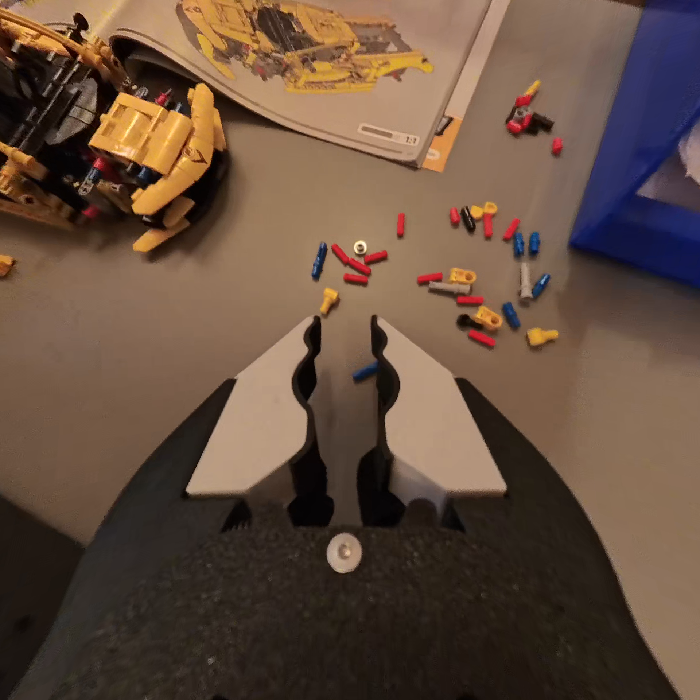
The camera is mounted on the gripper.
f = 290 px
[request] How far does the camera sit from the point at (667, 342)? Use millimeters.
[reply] 172
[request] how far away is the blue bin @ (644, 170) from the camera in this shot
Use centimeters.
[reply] 12.1
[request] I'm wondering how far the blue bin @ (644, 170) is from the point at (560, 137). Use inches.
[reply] 4.6
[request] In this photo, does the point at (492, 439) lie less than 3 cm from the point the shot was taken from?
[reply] No
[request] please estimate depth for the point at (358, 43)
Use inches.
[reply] 9.2
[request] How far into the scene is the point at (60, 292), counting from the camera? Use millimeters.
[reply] 197
